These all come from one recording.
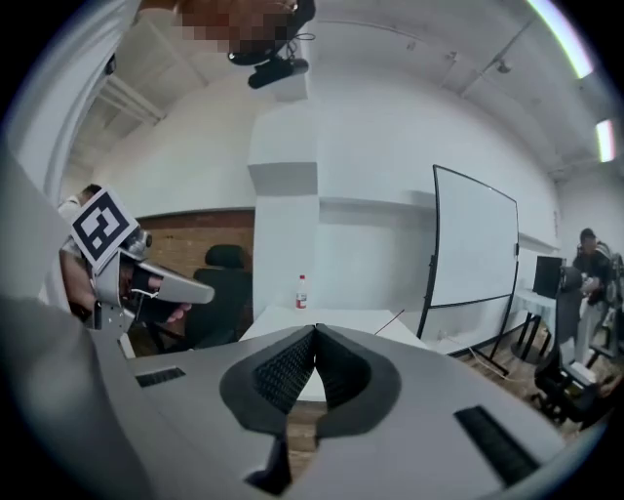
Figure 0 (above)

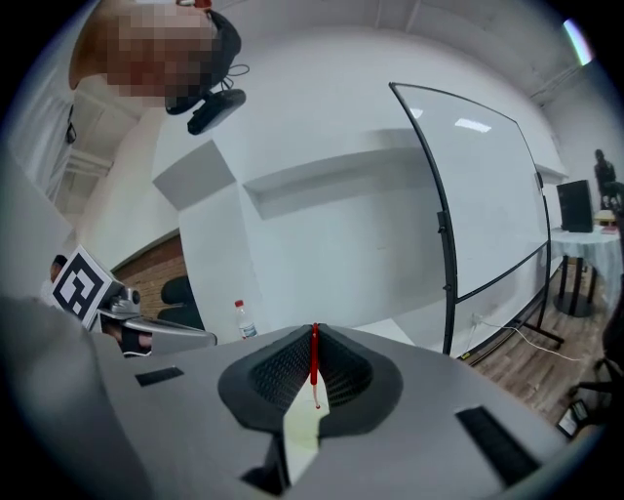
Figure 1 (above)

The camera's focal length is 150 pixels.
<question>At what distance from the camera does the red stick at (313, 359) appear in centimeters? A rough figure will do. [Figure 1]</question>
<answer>9 cm</answer>
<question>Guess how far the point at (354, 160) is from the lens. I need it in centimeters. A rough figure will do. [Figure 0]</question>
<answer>86 cm</answer>
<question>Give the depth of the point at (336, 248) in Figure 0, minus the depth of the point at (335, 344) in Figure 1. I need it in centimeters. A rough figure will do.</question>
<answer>95 cm</answer>
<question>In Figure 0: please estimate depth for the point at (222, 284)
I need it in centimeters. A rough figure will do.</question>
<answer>93 cm</answer>
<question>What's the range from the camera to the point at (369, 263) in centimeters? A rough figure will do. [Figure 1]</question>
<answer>69 cm</answer>
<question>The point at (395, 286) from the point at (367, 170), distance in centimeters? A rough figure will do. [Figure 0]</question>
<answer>86 cm</answer>
